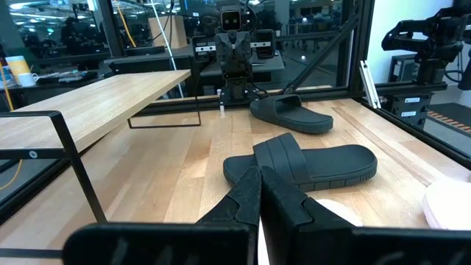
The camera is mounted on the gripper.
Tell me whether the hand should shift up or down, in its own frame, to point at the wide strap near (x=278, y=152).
Down.
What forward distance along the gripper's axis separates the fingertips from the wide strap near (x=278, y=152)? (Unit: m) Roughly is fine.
About 0.23 meters.
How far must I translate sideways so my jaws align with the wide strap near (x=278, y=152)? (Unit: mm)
51 millimeters right.
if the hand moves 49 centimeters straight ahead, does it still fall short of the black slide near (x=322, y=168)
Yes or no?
No.
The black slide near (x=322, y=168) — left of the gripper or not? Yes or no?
No.
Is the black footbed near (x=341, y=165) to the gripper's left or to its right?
Right.
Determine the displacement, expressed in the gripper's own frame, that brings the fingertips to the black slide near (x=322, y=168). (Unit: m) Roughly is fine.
0.12 meters right, then 0.11 meters down, then 0.22 meters forward.
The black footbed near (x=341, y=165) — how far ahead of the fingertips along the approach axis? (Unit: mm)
About 223 millimeters.
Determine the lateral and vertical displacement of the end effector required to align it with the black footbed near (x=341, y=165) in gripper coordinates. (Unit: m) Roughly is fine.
0.14 meters right, then 0.11 meters down.
